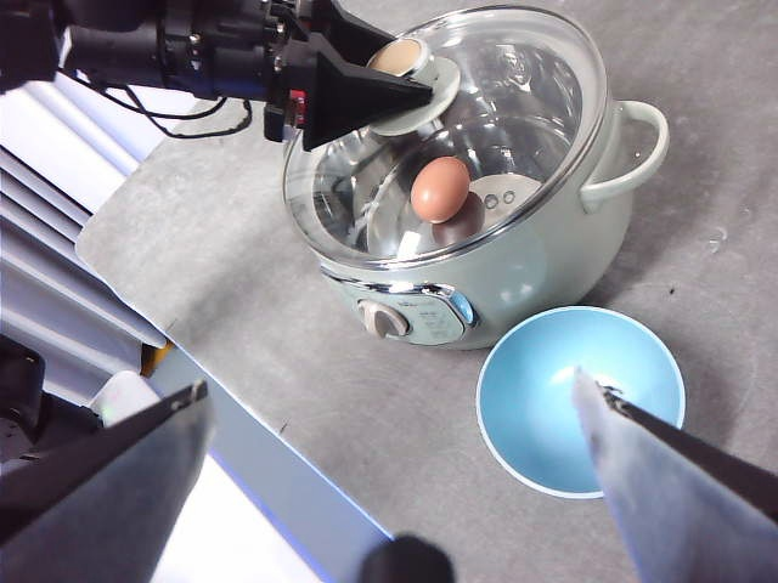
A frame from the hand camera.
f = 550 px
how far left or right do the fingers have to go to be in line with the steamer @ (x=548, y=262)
Right 0.096 meters
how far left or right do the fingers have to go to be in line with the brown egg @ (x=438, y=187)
Right 0.032 meters
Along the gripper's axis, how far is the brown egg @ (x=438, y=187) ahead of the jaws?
0.311 meters
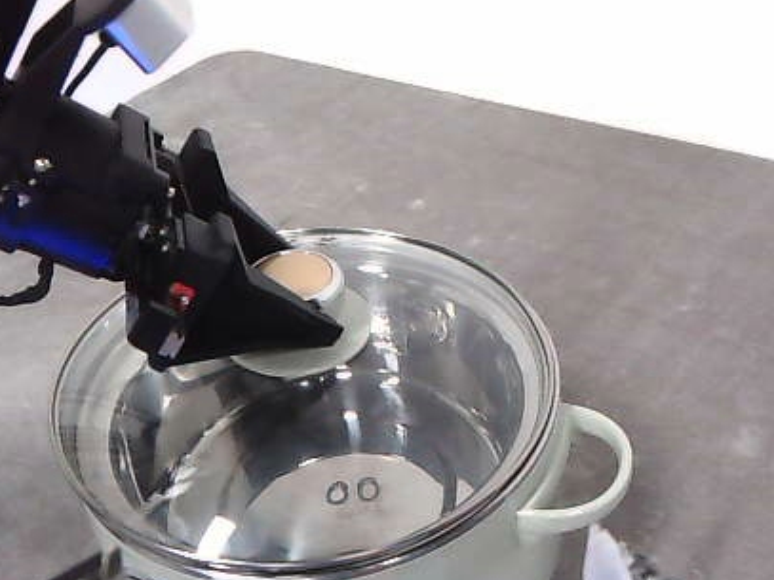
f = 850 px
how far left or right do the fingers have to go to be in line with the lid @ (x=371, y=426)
Right 0.004 meters
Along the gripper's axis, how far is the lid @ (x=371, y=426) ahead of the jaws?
0.358 meters
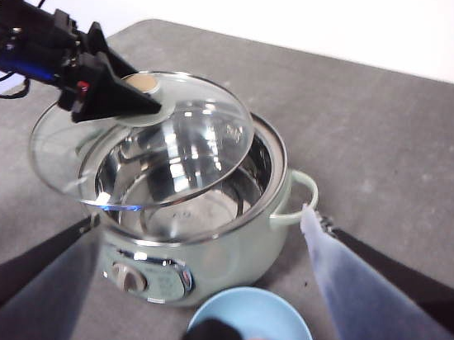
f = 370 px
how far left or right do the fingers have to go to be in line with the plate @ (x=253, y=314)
Right 0.051 meters
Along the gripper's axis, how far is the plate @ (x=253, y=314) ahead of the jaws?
0.189 meters
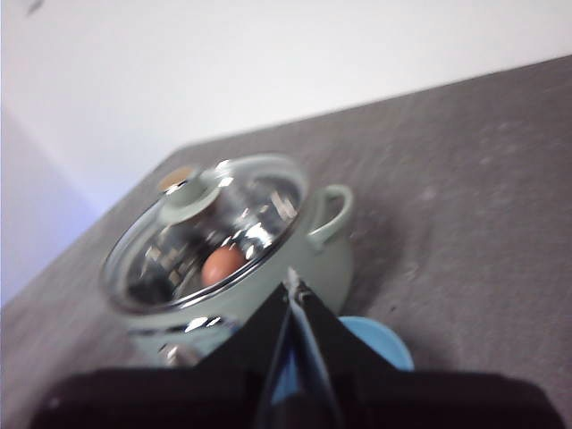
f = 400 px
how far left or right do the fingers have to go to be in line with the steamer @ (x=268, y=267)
Left 0.020 meters
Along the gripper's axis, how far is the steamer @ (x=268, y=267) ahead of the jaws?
0.178 meters
